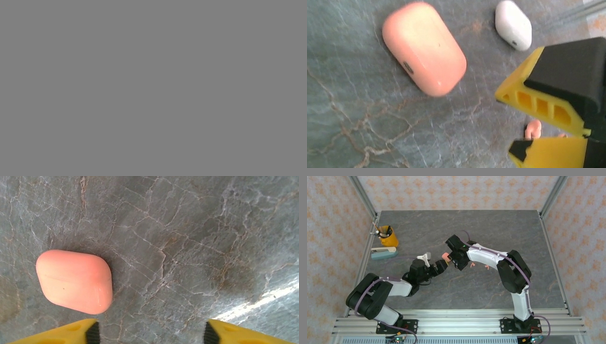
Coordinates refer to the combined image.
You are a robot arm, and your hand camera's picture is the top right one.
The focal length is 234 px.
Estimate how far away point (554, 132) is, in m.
0.33
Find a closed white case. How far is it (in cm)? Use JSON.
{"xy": [513, 24], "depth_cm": 25.0}
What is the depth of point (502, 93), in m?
0.14
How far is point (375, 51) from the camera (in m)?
0.14
